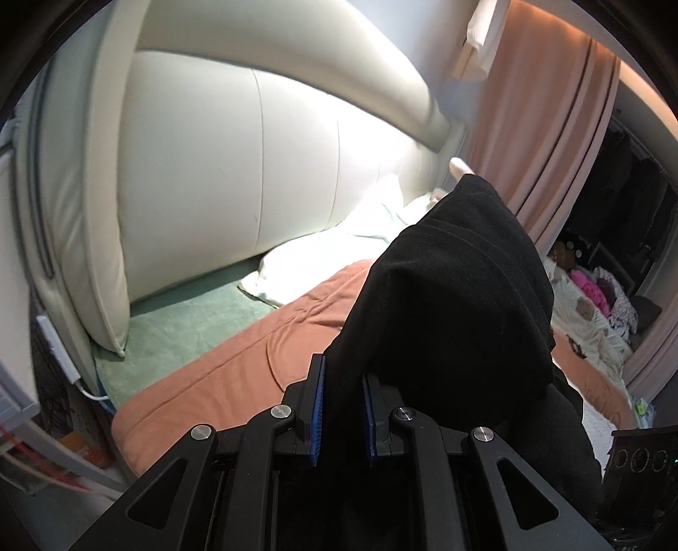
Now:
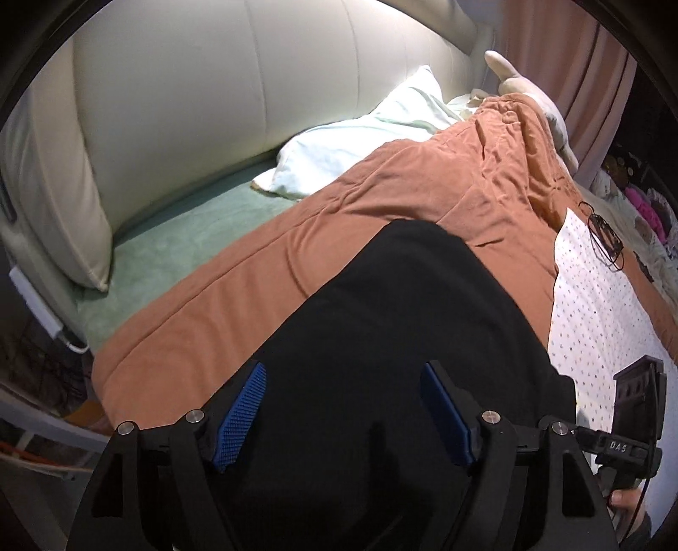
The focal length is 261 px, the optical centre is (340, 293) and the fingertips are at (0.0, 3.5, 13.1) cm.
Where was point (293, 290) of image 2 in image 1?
[271, 382]
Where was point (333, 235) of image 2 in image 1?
[300, 341]
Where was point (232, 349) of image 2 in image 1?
[232, 418]
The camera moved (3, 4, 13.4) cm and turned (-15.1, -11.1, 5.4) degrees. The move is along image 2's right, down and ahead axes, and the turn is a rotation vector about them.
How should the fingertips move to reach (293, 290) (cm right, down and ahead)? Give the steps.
Same point in image 1: (271, 382)
Lens distortion: too large to triangulate
Estimated depth ≈ 27.4 cm
Right of the camera = (x − centre x) × depth / focal length = (293 − 340) × 27.4 / 261 = -4.9 cm
Down from the camera = (y − centre y) × depth / focal length = (290 − 293) × 27.4 / 261 = -0.3 cm
From the fingertips = (right, down, depth) − fingertips = (-4.9, -0.3, 27.4) − (0.0, 3.5, 13.1) = (-4.9, -3.8, 14.3) cm
Between the fingers? no
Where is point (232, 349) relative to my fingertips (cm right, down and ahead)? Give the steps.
Same point in image 1: (232, 418)
Lens distortion: too large to triangulate
Estimated depth ≈ 21.8 cm
Right of the camera ≈ -9.7 cm
Down from the camera ≈ 5.0 cm
From the fingertips = (right, down, depth) − fingertips = (-9.7, 5.0, 21.8) − (0.0, 3.5, 13.1) = (-9.7, 1.5, 8.7) cm
Between the fingers? no
